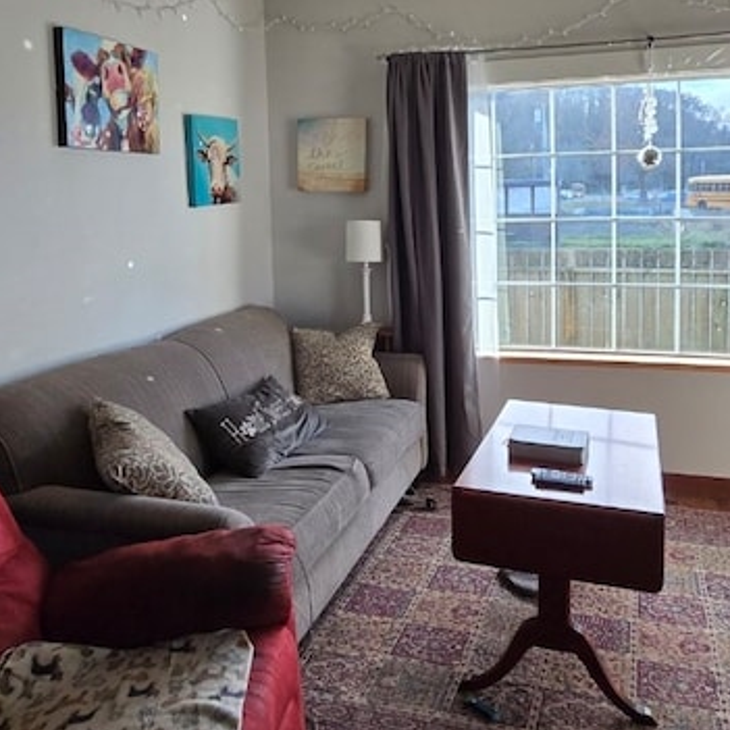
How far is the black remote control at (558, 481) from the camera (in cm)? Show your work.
Edge pixels: (530, 478), (592, 483)
Actual size parallel to the image plane ≈ 17.2 cm
Size in the image = sqrt((592 - 530)^2 + (483 - 478)^2) = 62 px
Focal length ≈ 750 px
Distance from the camera = focal length * actual size / size in the image = 750 * 17.2 / 62 = 208.1 cm
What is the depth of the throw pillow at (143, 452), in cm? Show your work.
Edge pixels: (88, 405), (217, 505)
Actual size parallel to the image plane ≈ 45.2 cm
Size in the image = sqrt((217 - 88)^2 + (505 - 405)^2) = 163 px
Distance from the camera = focal length * actual size / size in the image = 750 * 45.2 / 163 = 208.0 cm
